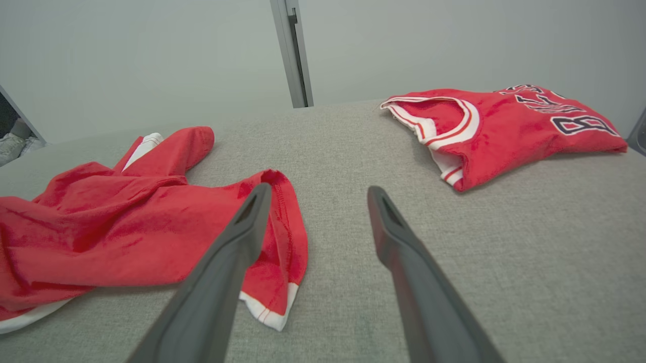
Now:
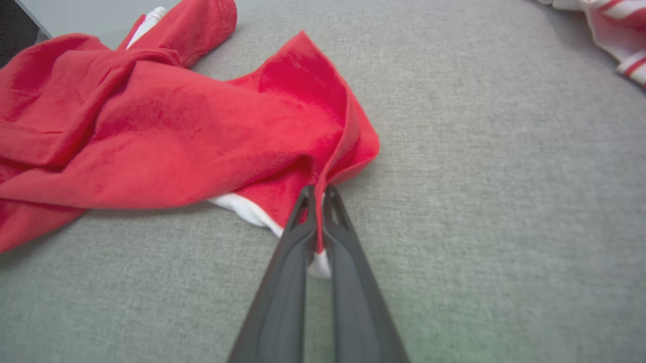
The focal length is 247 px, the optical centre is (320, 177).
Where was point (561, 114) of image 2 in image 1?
[403, 209]
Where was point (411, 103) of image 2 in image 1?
[321, 205]
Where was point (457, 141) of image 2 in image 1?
[344, 229]
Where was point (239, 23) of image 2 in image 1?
[215, 143]
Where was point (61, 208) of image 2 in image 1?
[80, 291]
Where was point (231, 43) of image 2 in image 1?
[209, 159]
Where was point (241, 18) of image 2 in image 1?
[217, 138]
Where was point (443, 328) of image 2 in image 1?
[325, 339]
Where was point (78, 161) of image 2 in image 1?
[100, 256]
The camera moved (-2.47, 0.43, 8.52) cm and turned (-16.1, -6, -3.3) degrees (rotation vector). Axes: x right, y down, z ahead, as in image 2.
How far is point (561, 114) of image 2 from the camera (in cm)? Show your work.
Match in image 1: (403, 209)
Lens distortion: too large to triangulate
Estimated depth ≈ 11.5 cm
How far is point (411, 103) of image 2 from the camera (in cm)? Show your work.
Match in image 1: (321, 205)
Lens distortion: small
Without the rotation = (321, 205) rotated by (16.1, 6, 3.3) degrees = (348, 136)
Parallax in x = 348 − 411 = -63 px
Pixels from centre = 348 − 320 = 28 px
Depth = (focal length × move right − pixels from centre × move ahead) ÷ parallax = (247 × (-2.47) − 28 × 8.52) ÷ (-63) = (-610.09 − 238.56) ÷ (-63) = -848.65 ÷ (-63) = 13.5 cm
